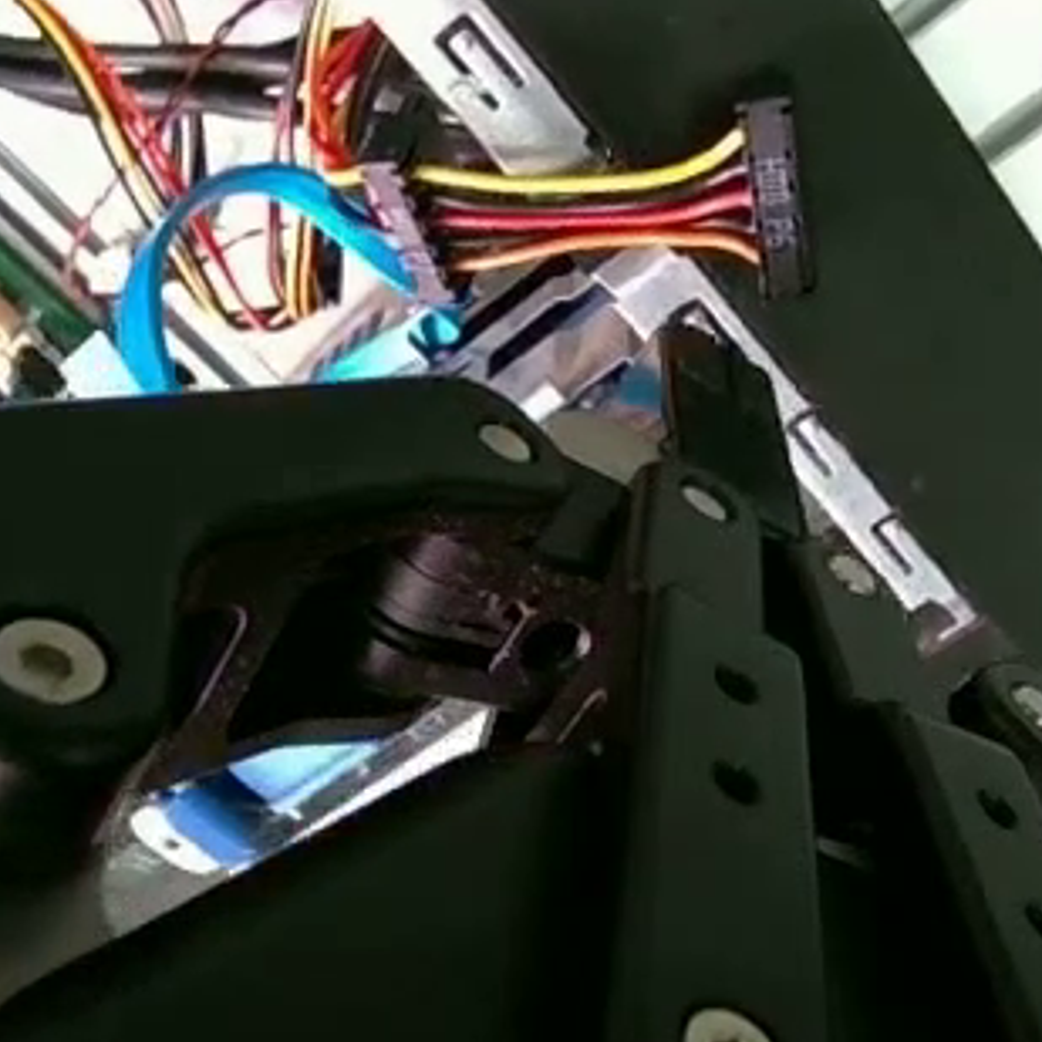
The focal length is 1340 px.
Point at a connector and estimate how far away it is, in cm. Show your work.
Pixel: (767, 123)
Opposite edges: (765, 98), (791, 295)
Size in the image = sqrt((791 - 765)^2 + (295 - 98)^2) = 199 px
Real size ≈ 2.3 cm
Distance from the camera = focal length * real size / size in the image = 1340 * 2.3 / 199 = 15.5 cm
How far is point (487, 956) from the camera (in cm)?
7.4
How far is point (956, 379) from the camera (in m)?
0.18
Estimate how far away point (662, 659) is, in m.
0.09
